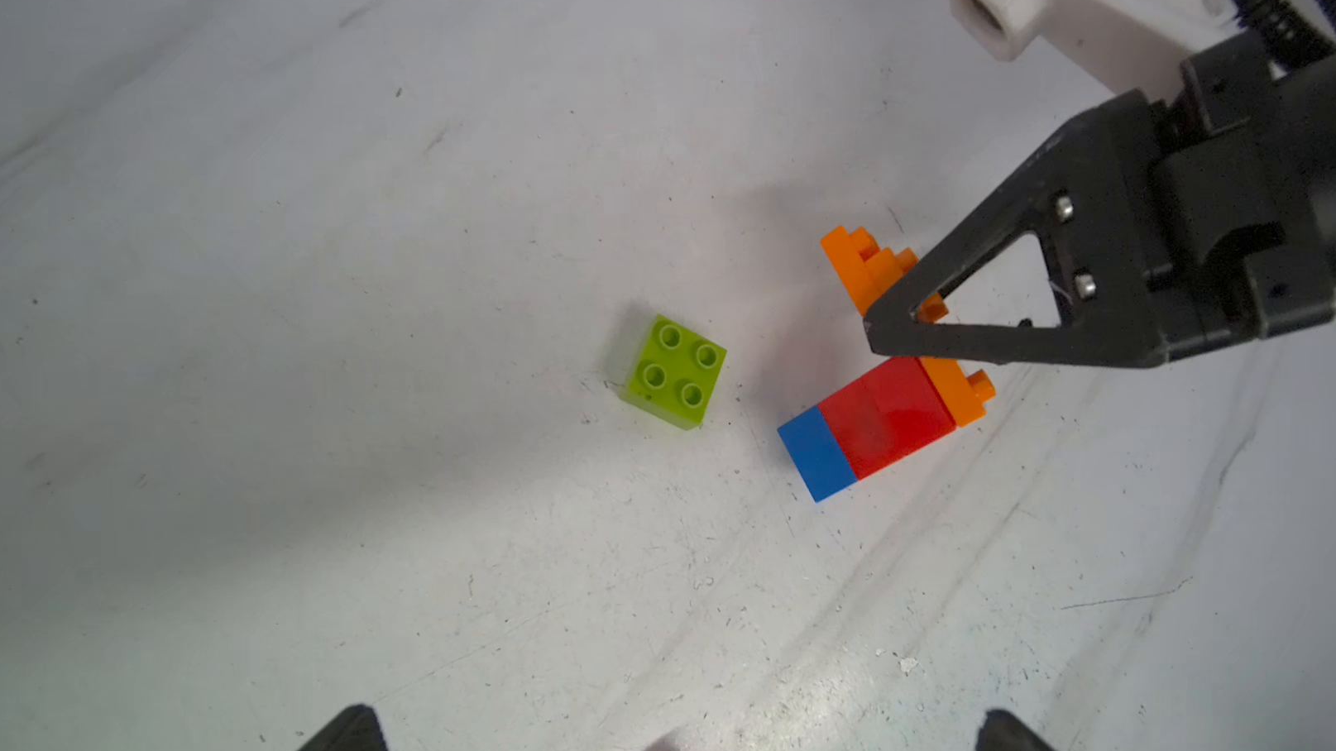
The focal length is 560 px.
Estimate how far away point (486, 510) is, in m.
0.205
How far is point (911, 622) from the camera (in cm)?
25.1
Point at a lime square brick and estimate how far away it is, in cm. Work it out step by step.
Pixel: (674, 371)
Edge pixels: (658, 416), (695, 333)
Apparent size = √((695 - 658)² + (416 - 333)²) = 91 px
Actual size ≈ 3.4 cm
Distance = focal length × actual size / apparent size = 560 × 3.4 / 91 = 20.9 cm
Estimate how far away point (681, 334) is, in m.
0.214
